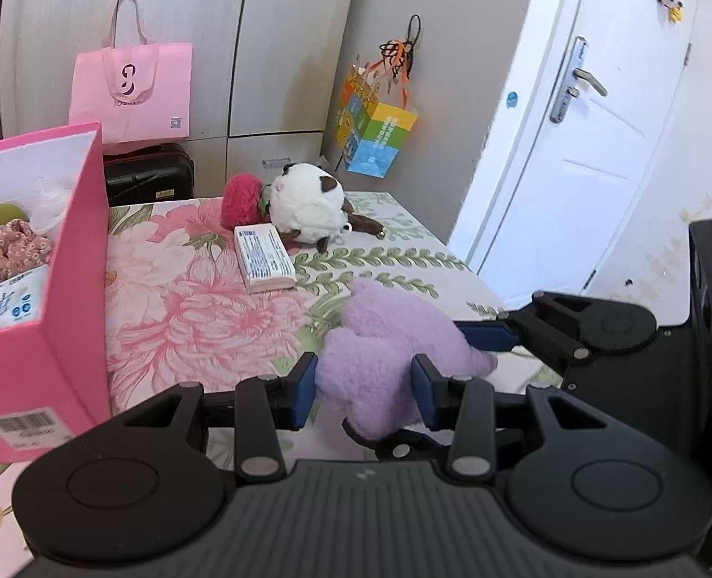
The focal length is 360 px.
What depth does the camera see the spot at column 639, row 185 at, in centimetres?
103.9 cm.
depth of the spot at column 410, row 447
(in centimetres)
13.8 cm.
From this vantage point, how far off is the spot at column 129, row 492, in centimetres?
4.6 cm.
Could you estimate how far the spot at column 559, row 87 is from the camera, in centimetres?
59.2 cm.
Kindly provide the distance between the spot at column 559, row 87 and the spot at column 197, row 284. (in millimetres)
775 mm.
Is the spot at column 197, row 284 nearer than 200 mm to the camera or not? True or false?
False.
